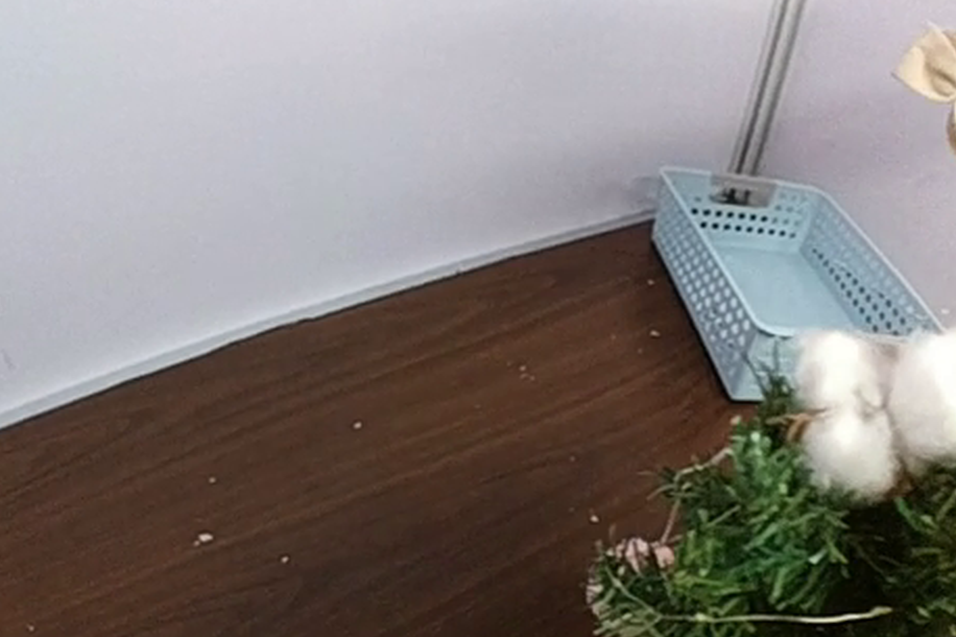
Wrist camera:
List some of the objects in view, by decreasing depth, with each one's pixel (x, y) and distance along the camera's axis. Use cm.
light blue plastic basket: [756, 264]; 73.9 cm
white cotton flower: [835, 370]; 21.6 cm
white cotton flower: [848, 452]; 20.0 cm

